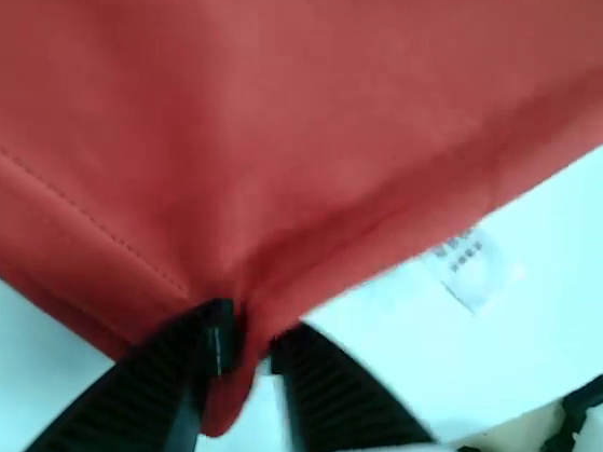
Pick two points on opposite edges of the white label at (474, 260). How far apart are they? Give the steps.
True size ~ 1.8 cm
Opposite edges: (446, 288), (494, 242)
Apparent size = sqrt((494 - 446)**2 + (288 - 242)**2) = 66 px
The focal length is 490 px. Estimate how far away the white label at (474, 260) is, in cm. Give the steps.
Distance from the camera = focal length * true size / apparent size = 490 * 1.8 / 66 = 13.4 cm
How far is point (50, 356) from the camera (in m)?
0.132
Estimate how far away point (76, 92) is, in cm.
10.6
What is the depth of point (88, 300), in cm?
12.5
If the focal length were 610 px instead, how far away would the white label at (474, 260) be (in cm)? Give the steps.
Distance from the camera = focal length * true size / apparent size = 610 * 1.8 / 66 = 16.6 cm
